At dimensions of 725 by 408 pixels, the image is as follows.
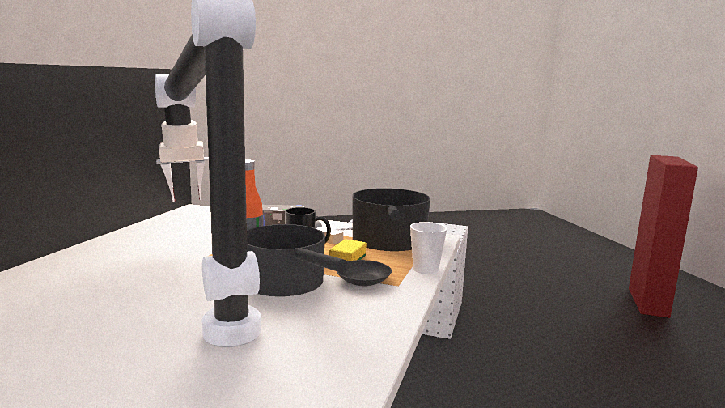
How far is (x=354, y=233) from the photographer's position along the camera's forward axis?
132.6 centimetres

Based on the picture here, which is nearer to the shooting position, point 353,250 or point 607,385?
point 353,250

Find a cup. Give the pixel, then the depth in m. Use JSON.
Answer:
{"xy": [427, 246], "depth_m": 1.108}

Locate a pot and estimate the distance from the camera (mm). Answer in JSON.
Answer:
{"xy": [290, 263], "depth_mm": 979}

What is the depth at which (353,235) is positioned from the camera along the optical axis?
1.341 metres

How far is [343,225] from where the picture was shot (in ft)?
4.858

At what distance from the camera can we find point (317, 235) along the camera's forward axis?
1099 mm

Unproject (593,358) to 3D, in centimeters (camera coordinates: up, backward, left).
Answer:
(-74.8, -253.0, -112.1)

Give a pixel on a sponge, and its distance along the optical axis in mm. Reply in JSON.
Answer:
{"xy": [349, 250], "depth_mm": 1163}

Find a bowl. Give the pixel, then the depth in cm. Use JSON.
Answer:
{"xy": [366, 272], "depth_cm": 111.4}

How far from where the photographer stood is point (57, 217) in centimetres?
118.7

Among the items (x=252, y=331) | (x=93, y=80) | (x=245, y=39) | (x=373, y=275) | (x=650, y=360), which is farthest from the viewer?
(x=650, y=360)

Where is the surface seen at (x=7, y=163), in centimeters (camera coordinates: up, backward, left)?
(8.3, -105.9, 72.1)

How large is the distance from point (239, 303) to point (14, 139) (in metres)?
0.648

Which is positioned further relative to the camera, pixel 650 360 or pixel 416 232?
pixel 650 360

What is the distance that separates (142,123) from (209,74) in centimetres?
79.7

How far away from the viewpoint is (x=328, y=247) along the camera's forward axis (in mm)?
1286

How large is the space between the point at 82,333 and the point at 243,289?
0.275 meters

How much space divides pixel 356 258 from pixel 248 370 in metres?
0.473

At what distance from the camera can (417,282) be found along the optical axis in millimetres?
1086

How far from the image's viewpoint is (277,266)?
38.42 inches
